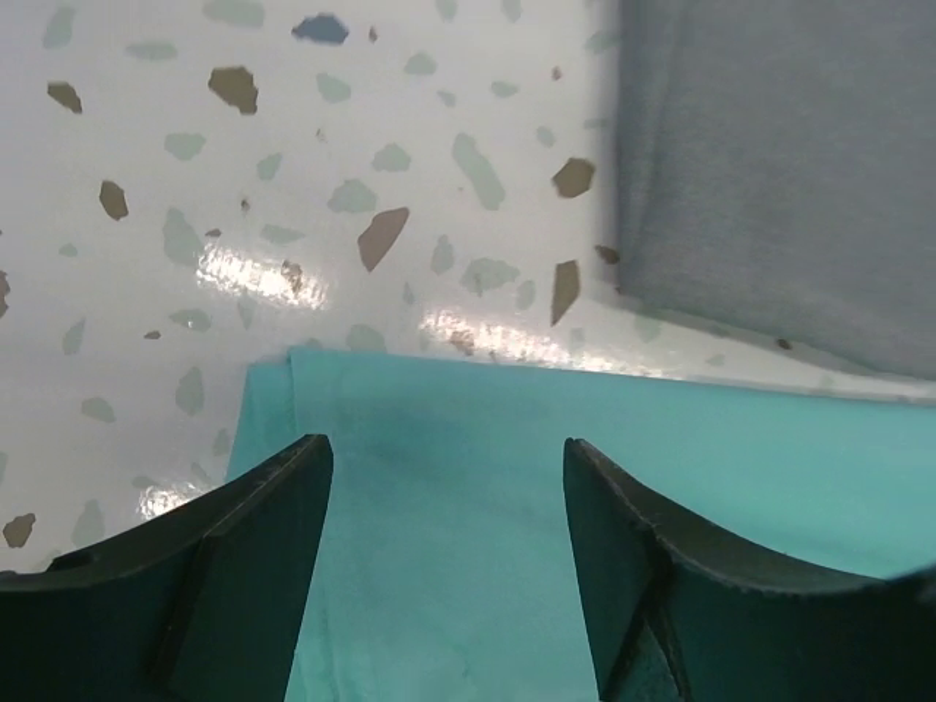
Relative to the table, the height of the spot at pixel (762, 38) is 2.8 cm.
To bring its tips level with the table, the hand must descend 7.0 cm.
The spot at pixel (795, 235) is 2.7 cm above the table.
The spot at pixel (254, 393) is 0.0 cm above the table.
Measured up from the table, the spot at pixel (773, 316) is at 2.7 cm.
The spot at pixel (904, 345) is 2.4 cm above the table.
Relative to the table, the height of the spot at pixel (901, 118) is 2.1 cm.
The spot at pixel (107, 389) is 0.0 cm above the table.
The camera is 21.7 cm above the table.
